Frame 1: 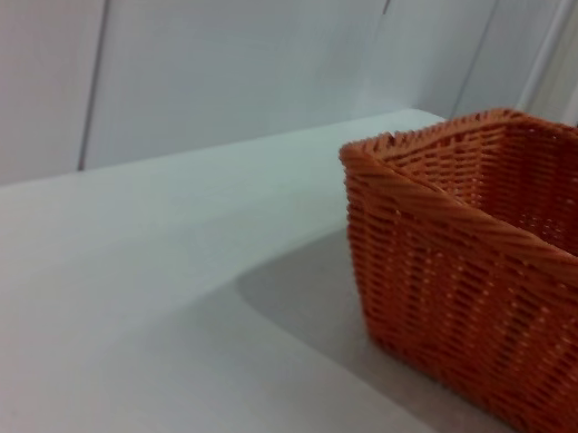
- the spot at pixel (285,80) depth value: 76 cm.
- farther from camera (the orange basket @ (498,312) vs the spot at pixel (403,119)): The spot at pixel (403,119).
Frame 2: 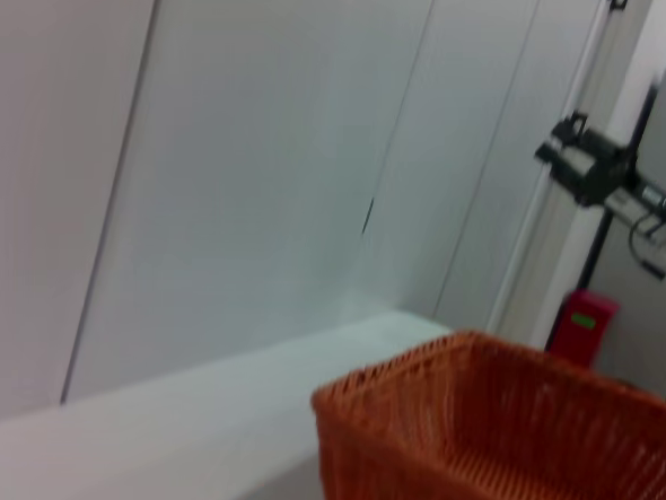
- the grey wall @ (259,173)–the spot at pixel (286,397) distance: 23 cm.
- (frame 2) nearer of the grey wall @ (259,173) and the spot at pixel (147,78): The spot at pixel (147,78).
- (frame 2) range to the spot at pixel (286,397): 69 cm.
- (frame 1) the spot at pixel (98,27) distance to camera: 52 cm.
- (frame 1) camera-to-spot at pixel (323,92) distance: 84 cm.
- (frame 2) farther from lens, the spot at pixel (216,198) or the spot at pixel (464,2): The spot at pixel (464,2).
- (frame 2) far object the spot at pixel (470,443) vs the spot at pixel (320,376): The spot at pixel (320,376).
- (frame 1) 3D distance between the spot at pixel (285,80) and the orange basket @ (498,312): 44 cm.
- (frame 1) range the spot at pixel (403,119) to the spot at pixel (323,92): 26 cm.
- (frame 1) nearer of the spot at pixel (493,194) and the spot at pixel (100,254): The spot at pixel (100,254).
